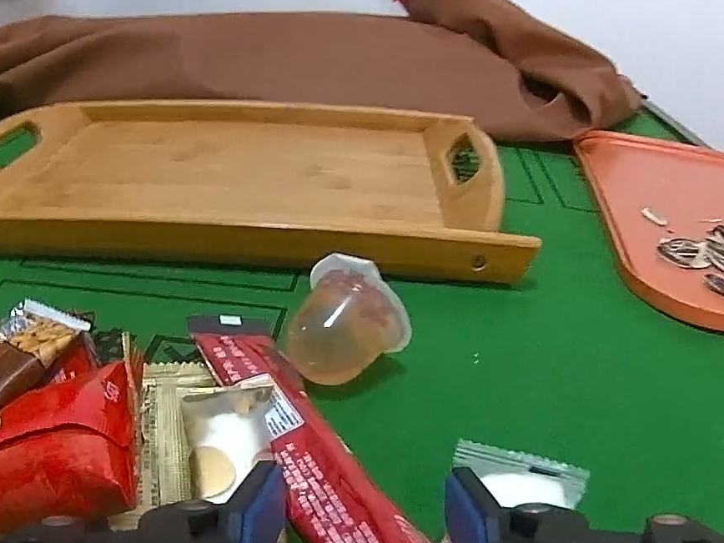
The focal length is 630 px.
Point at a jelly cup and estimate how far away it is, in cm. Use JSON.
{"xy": [349, 319], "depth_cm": 22.9}
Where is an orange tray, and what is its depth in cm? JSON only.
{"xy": [687, 184], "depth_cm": 49.2}
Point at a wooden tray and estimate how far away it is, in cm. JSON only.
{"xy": [168, 180], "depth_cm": 38.7}
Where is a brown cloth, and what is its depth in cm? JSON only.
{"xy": [465, 52], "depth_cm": 61.3}
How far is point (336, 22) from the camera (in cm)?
61.5
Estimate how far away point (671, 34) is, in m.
0.916
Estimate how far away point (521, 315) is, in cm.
29.9
